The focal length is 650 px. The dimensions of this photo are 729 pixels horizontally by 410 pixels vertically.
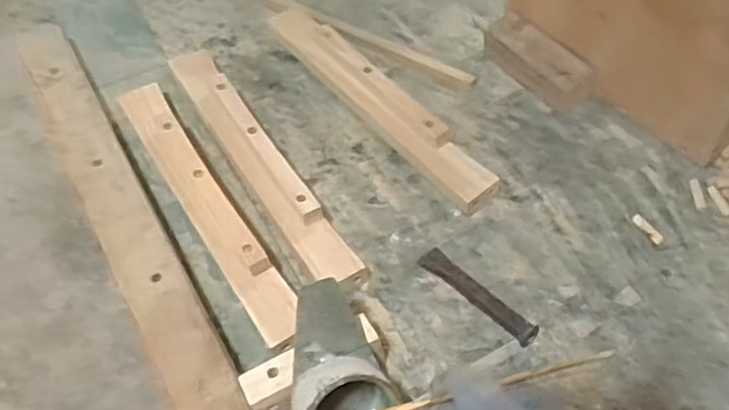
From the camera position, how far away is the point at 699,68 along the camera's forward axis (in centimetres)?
65.1

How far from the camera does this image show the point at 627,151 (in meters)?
0.72

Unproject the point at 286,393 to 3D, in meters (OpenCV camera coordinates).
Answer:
(-0.064, 0.159, 0.547)

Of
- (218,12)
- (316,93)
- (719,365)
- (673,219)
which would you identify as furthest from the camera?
(218,12)

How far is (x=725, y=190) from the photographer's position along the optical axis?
66.3 centimetres

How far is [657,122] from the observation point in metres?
0.74

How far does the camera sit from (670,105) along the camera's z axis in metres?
0.71

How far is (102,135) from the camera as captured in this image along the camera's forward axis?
0.77 m

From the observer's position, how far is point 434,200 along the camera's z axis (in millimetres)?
717

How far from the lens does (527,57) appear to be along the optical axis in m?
0.78

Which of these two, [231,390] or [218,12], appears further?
[218,12]

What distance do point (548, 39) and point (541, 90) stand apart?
6.3 centimetres

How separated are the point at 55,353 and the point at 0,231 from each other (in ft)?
1.37

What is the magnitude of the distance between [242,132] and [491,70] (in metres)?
0.32

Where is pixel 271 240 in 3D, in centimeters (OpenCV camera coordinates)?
(-9.6, 3.9, 70.5)

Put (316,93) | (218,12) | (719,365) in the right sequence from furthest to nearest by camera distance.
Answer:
(218,12), (316,93), (719,365)

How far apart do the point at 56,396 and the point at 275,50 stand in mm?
1011

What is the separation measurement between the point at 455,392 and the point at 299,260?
339 mm

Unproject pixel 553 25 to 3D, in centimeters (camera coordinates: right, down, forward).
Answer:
(23.0, -21.6, 78.0)

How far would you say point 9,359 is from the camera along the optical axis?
5.147ft

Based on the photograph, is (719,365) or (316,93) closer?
(719,365)

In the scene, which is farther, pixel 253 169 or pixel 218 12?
pixel 218 12

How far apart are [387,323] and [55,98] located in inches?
18.88
